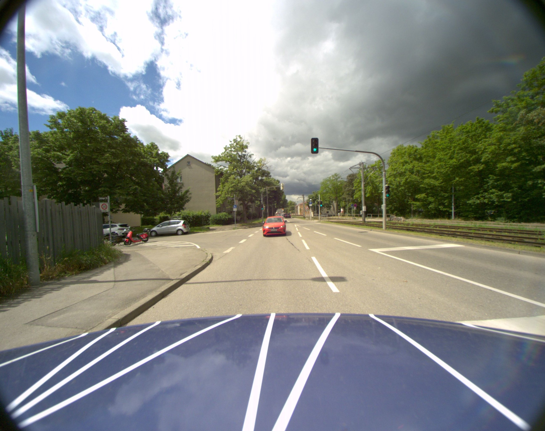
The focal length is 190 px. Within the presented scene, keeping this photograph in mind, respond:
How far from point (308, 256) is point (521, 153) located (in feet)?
73.4

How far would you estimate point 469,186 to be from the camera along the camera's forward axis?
21.9 m

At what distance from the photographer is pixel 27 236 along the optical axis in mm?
4019

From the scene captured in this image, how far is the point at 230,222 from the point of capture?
105 feet

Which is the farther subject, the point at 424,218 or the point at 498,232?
the point at 424,218

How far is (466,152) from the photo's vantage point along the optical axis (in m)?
24.2

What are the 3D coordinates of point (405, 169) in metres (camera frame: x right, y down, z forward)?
(20.23, -7.38, 29.32)

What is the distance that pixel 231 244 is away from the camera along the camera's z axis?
11722mm

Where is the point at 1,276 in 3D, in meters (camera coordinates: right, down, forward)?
(-5.11, 1.11, 3.60)

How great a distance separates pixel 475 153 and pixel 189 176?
38.0m

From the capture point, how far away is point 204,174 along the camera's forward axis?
32742mm

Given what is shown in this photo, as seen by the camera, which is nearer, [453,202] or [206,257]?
[206,257]

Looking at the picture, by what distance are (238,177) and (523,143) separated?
30263mm

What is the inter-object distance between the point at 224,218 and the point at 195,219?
14.1ft

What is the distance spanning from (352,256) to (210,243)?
9203 millimetres

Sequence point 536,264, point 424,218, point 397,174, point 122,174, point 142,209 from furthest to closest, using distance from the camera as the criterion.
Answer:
point 397,174, point 424,218, point 142,209, point 122,174, point 536,264

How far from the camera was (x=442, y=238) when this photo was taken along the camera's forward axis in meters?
10.6

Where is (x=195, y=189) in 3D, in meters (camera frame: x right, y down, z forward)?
(-13.45, -4.87, 33.06)

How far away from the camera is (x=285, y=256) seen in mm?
7956

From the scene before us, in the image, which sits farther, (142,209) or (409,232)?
(142,209)

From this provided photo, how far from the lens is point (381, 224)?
2300 centimetres

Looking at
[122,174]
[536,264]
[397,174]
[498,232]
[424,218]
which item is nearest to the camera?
[536,264]

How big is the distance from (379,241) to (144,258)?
1116cm
